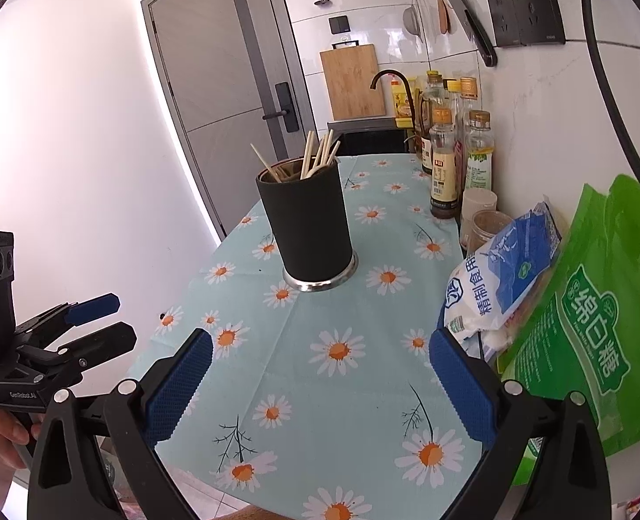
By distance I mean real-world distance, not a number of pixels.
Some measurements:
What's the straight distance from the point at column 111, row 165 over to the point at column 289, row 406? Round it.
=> About 157 cm.
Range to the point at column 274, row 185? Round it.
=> Estimated at 30 cm.
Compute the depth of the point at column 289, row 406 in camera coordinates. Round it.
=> Somewhere near 25 cm.
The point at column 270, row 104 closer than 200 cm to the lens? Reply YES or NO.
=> YES
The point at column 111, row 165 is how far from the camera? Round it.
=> The depth is 111 cm.
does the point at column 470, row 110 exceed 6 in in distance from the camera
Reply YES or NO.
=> YES
